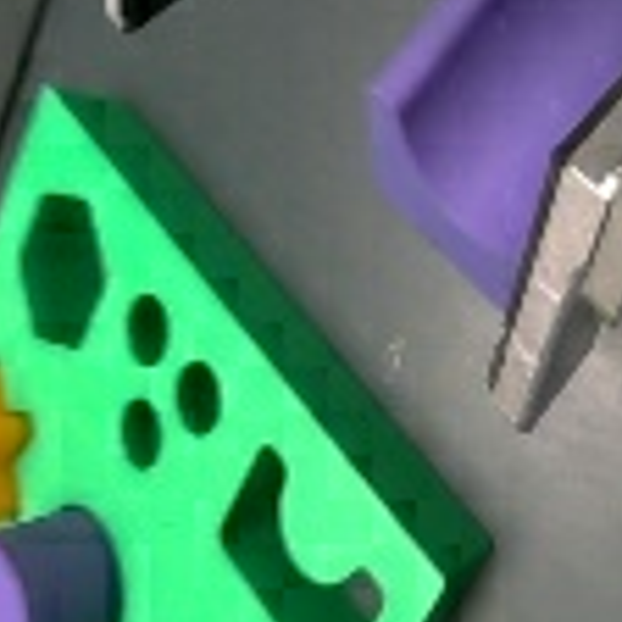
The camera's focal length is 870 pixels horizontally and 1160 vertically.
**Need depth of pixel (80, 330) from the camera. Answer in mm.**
400

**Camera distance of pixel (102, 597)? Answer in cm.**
34.8

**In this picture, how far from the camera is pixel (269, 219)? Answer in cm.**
37.4

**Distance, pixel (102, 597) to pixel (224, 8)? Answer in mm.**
196

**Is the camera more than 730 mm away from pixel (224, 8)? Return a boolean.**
False

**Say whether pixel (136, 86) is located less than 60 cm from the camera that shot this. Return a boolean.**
True

